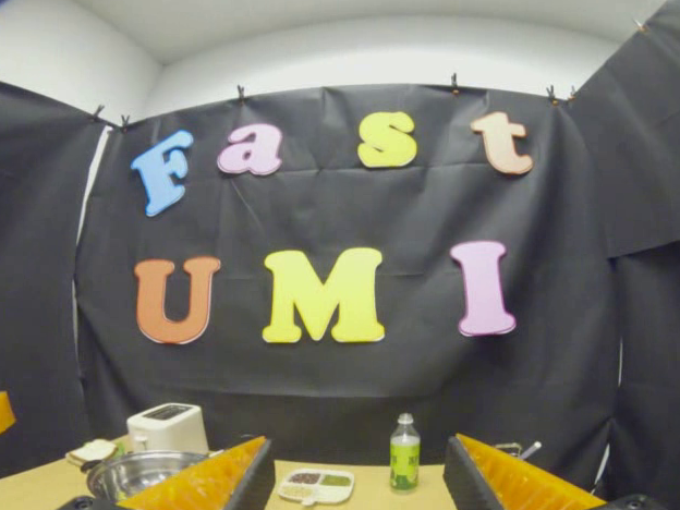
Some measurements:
1. camera-to-spot at (220, 317) minus camera-to-spot at (464, 372) in m?
By about 0.144 meters.
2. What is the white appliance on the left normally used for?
toasting bread
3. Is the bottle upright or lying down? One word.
upright
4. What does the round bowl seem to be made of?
shiny metal
5. Report the point-to-point distance between the spot at (432, 366) and the divided snack dish @ (314, 485). I need it in m.
It's about 0.465 meters.
6. What is the depth separation between the spot at (432, 366) and the spot at (166, 129), the farther of the two in m?
0.304 meters farther.
7. Where along the depth axis is the green bottle @ (404, 452), counting from the camera in m?
Approximately 0.556 meters.
